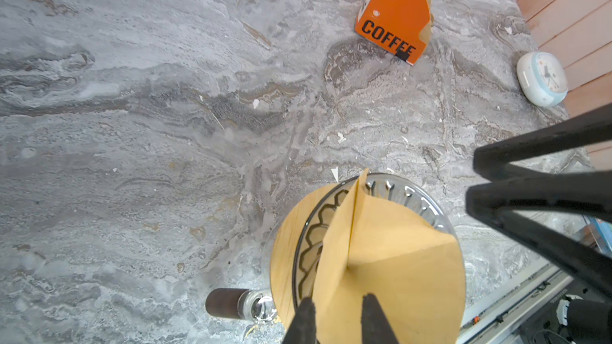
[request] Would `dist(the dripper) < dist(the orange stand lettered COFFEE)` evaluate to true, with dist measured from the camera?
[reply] yes
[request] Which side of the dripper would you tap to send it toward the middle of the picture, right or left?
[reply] right
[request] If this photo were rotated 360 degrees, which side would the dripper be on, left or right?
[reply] right
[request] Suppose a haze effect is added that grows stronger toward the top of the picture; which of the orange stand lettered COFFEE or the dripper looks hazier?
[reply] the orange stand lettered COFFEE
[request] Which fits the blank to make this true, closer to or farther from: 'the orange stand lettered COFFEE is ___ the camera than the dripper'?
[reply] farther from
